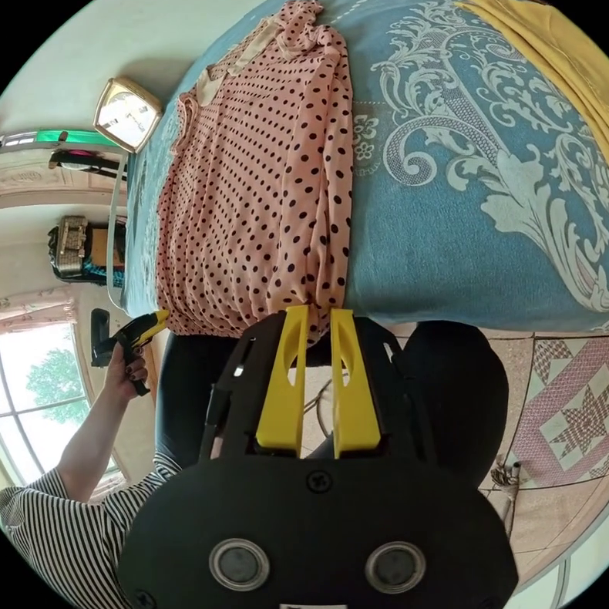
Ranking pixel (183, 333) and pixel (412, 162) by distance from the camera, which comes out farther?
Pixel (183, 333) is farther.
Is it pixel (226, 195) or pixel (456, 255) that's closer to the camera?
The closer one is pixel (456, 255).
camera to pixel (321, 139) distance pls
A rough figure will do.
Depth: 187 mm.
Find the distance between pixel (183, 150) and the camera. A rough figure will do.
About 446 mm.
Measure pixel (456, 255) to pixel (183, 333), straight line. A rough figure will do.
~527 mm
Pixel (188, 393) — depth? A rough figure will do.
Close to 428 mm.
